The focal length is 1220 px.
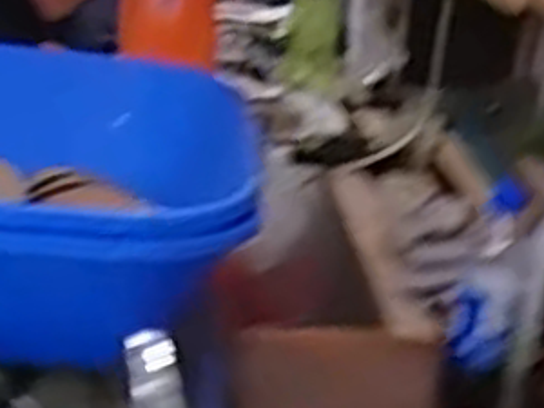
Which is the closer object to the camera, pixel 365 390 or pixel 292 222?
pixel 365 390

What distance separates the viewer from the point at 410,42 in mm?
2183

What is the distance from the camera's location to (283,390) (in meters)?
1.23

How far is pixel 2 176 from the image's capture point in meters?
1.26

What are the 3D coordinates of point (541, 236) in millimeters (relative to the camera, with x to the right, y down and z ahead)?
(255, 31, 1190)

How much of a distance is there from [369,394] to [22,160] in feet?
1.75

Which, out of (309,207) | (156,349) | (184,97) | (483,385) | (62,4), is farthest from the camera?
(62,4)

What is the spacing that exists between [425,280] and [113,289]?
0.54 meters

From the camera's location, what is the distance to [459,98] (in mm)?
2358

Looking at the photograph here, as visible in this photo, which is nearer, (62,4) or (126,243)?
(126,243)

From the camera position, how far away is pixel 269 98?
2.27 metres

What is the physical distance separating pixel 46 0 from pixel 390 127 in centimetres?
110.9

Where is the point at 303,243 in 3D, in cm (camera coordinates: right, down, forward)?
(5.3, 6.8, 208.5)

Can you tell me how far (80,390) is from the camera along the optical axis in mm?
1144

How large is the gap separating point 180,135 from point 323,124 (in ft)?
1.95

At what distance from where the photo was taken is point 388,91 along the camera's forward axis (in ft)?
7.50

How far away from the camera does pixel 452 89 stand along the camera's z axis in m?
2.38

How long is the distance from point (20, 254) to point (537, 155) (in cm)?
122.3

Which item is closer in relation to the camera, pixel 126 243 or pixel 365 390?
pixel 126 243

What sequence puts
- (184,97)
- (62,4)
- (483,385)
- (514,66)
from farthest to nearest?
(62,4) → (514,66) → (184,97) → (483,385)

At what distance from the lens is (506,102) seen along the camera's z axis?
2306mm

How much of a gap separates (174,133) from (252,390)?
14.72 inches

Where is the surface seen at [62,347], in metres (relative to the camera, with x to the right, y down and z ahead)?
(-0.191, 0.131, 1.104)
